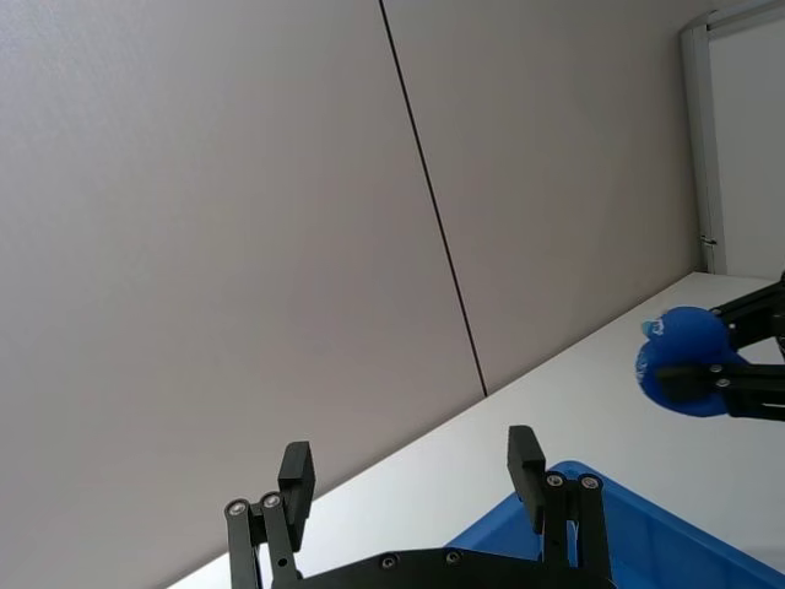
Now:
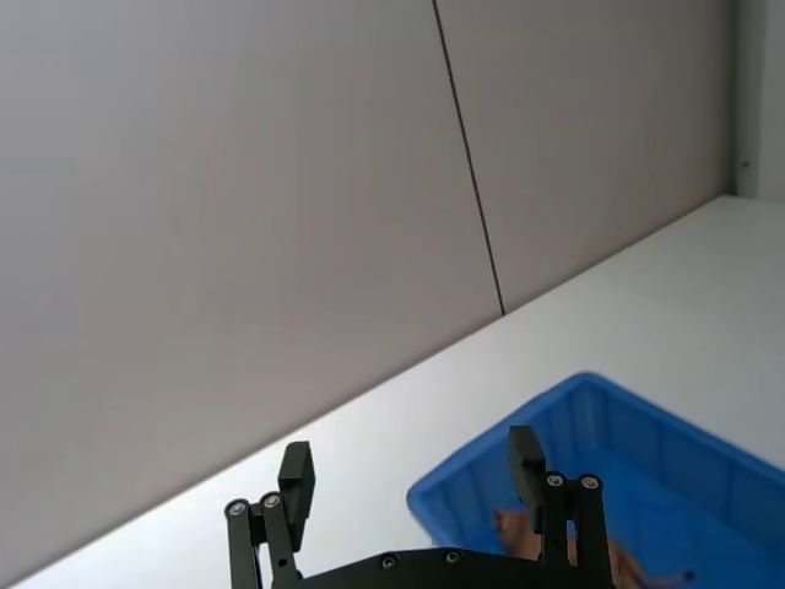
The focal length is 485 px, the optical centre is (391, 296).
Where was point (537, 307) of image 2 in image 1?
[519, 388]
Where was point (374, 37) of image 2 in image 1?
[350, 132]
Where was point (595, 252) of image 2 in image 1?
[575, 329]
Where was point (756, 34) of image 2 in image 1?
[706, 126]
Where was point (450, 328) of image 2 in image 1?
[432, 410]
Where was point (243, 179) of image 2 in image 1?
[220, 266]
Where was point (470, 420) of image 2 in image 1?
[452, 514]
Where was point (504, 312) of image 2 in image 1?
[486, 393]
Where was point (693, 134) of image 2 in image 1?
[660, 214]
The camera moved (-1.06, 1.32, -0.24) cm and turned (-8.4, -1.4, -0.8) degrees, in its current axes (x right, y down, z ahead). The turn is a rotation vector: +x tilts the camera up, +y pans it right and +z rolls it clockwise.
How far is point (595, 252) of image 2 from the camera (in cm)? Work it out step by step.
Same point in image 1: (575, 329)
Lens distortion: small
Corrected for the turn = (575, 329) rotated by (8.4, 1.4, 0.8) degrees = (589, 260)
Disparity in y = 260 - 252 = 8 px, too small to triangulate
Depth ≈ 66.8 cm
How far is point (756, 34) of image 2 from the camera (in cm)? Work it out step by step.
Same point in image 1: (706, 126)
Lens distortion: small
Corrected for the turn = (706, 126) rotated by (8.4, 1.4, 0.8) degrees = (748, 42)
Disparity in x = 748 - 756 = -8 px, too small to triangulate
Depth ≈ 64.6 cm
